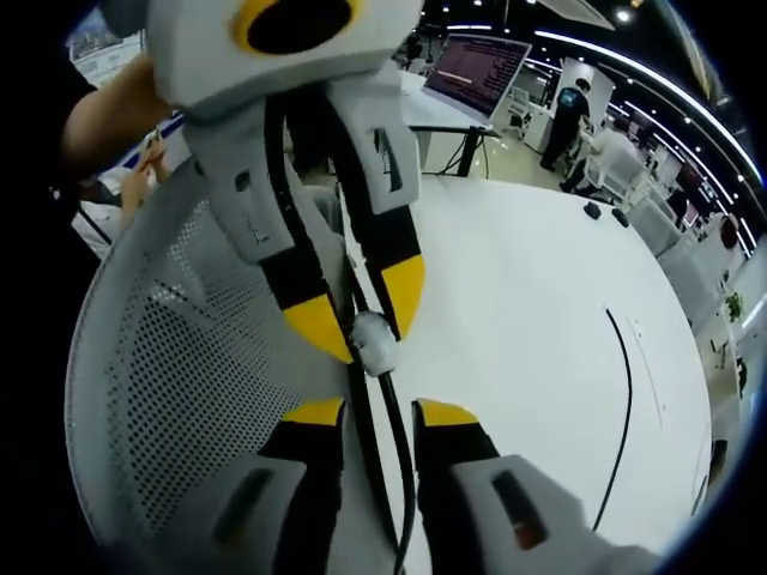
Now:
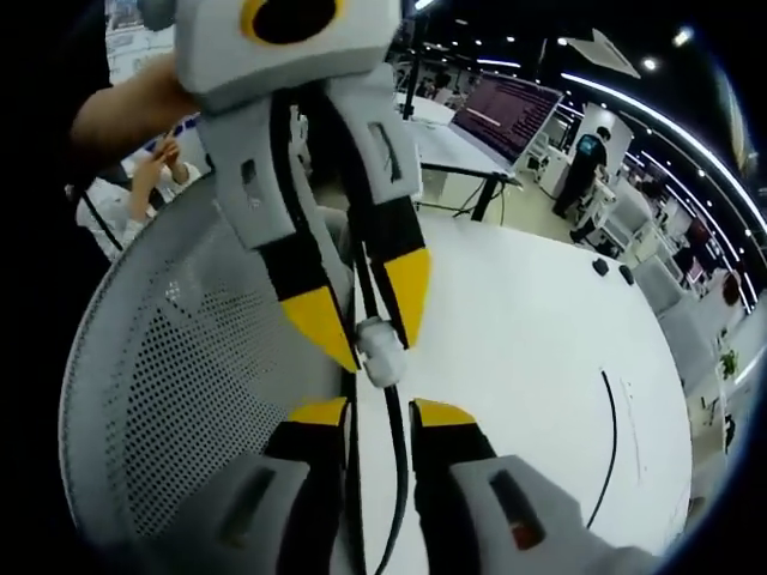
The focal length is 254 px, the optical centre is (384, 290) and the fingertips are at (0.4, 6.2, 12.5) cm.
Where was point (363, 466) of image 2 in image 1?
[378, 429]
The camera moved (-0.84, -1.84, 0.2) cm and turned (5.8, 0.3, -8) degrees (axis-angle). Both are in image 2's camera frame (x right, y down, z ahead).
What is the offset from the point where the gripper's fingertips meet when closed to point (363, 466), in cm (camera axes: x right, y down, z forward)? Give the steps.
Same point in image 1: (378, 429)
Lens distortion: too large to triangulate
Estimated depth ~ 21.5 cm
Right of the camera ~ -2.1 cm
Down from the camera ~ 18.2 cm
From the fingertips = (right, down, depth) - fingertips = (-2.1, 18.2, 21.5) - (0.4, 6.2, 12.5) = (-2.5, 12.0, 9.0) cm
Between the fingers? no
